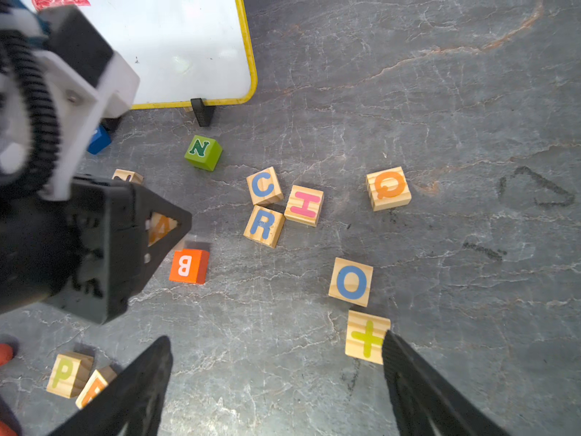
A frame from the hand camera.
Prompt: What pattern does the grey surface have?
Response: marble-like veins

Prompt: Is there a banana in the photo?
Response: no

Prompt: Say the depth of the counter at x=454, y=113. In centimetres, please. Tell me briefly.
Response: Roughly 24.2 centimeters from the viewpoint.

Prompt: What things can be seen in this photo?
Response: letter blocks, a whiteboard, black gripper parts, a grey surface

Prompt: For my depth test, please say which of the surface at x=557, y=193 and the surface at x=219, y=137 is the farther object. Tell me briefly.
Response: Looks like the surface at x=219, y=137.

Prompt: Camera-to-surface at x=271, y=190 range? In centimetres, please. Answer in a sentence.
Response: The surface at x=271, y=190 sits about 23.5 centimeters away.

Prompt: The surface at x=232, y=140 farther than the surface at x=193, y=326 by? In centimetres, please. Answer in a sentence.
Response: The surface at x=232, y=140 sits 5.7 centimeters further back.

